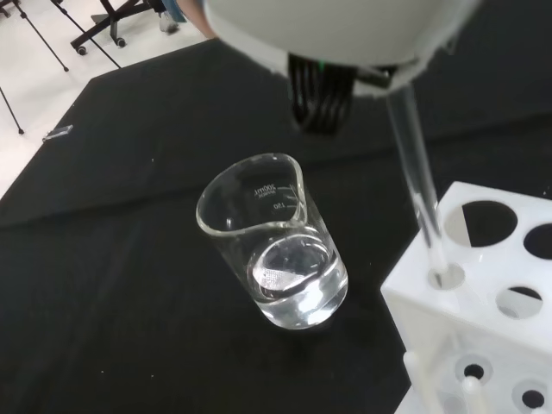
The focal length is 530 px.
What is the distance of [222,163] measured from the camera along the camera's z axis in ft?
1.711

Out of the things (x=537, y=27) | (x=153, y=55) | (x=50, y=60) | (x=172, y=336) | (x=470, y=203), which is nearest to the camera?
(x=470, y=203)

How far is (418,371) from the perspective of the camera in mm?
232

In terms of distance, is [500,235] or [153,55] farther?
[153,55]

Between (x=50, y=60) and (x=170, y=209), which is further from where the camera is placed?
(x=50, y=60)

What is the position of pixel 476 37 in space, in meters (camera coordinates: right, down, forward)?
(0.187, -0.162, 0.504)

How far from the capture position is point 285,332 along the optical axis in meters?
0.347

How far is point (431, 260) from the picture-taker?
0.235m

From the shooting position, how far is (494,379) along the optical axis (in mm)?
274

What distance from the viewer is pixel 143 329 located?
0.399 meters

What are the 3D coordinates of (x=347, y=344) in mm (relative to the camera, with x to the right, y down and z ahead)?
(42, 84, 323)

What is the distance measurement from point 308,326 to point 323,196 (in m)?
0.124

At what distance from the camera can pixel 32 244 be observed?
1.802 ft

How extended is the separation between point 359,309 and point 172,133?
353mm

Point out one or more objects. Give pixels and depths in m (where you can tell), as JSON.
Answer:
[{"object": "beaker", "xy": [273, 254]}, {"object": "blurred white palm", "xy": [336, 26]}, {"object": "rod", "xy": [417, 180]}, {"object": "rack", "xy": [482, 294], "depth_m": 0.215}]

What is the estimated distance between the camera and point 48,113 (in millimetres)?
2908

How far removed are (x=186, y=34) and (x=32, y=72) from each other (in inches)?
51.30

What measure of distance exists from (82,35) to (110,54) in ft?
1.095
